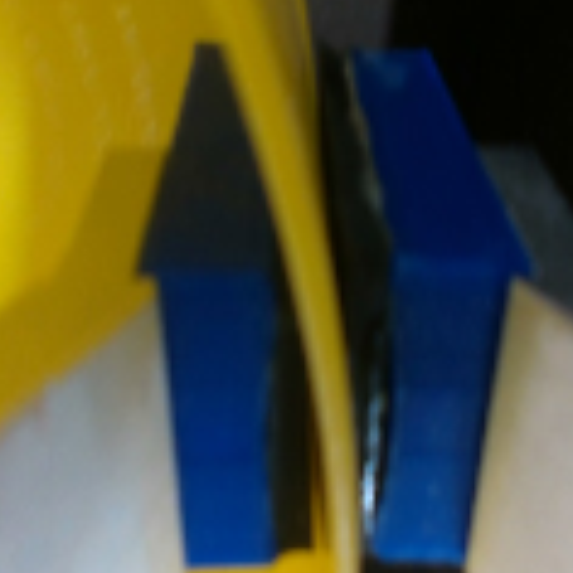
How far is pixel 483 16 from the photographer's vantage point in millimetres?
545

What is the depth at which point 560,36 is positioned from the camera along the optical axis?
562 mm

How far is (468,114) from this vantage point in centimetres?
57.5

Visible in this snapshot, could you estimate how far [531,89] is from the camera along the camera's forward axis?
572 millimetres

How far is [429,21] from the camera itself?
21.10 inches

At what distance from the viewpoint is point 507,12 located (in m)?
0.547

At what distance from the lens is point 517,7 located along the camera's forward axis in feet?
1.796
